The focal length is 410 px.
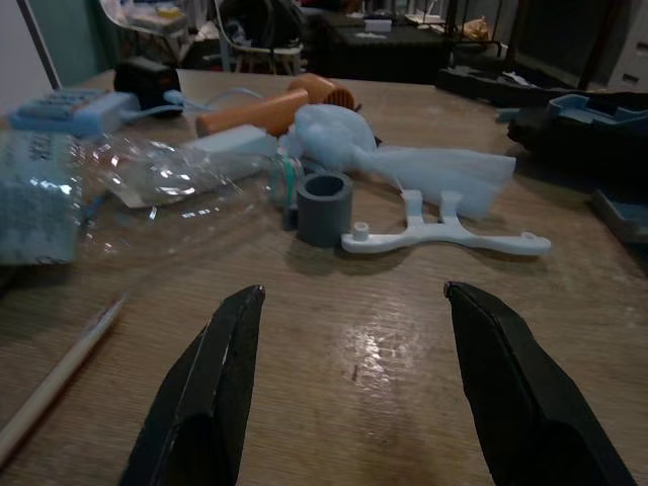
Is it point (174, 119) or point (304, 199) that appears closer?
point (304, 199)

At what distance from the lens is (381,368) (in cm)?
15.1

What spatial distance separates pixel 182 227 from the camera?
22.6 cm

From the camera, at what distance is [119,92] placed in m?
0.36

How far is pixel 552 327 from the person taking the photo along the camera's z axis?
16.8 centimetres

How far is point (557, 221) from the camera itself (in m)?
0.23

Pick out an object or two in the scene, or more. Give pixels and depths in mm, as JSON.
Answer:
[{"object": "grey cap", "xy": [324, 208], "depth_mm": 203}]

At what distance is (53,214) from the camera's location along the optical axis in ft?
0.55

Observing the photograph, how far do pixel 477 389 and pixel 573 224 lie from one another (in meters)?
0.18

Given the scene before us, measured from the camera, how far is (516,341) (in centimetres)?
7.8

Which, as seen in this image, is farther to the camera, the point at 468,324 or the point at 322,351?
the point at 322,351

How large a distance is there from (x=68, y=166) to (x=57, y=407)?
0.322 feet

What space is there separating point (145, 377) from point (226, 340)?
8.7 cm

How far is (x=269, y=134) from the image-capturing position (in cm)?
30.6

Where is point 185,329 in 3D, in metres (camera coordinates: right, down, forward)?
(-0.057, 0.037, 0.167)

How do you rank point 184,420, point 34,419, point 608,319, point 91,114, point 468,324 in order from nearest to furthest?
point 184,420 → point 468,324 → point 34,419 → point 608,319 → point 91,114

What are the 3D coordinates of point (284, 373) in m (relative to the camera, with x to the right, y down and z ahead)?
(-0.015, 0.049, 0.150)

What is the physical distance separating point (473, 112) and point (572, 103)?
0.317ft
